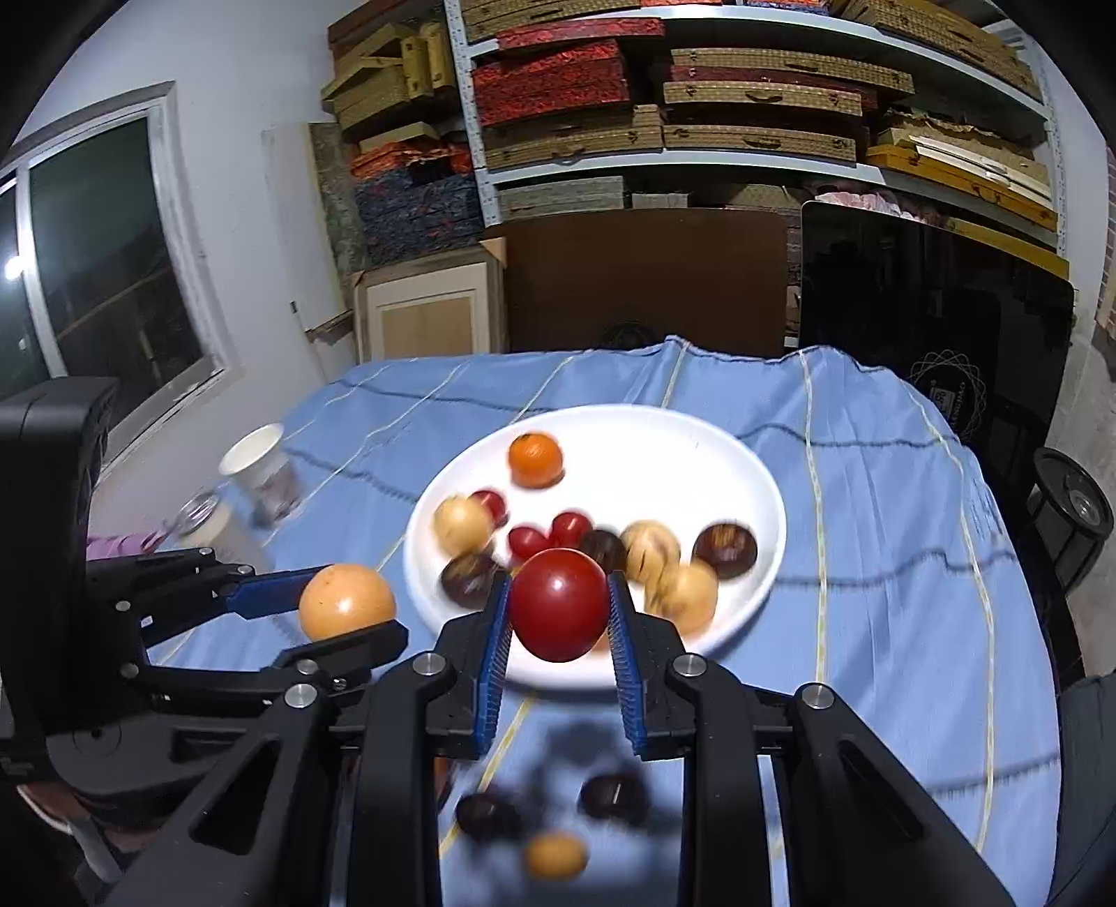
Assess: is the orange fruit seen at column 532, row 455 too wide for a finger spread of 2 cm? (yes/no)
yes
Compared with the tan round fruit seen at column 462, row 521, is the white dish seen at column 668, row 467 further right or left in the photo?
right
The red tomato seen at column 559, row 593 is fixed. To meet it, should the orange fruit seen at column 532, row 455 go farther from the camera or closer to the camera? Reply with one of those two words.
closer
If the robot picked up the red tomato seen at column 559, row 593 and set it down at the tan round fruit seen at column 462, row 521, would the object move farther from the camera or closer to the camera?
farther
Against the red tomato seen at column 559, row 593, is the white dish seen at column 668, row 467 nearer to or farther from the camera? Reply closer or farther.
farther
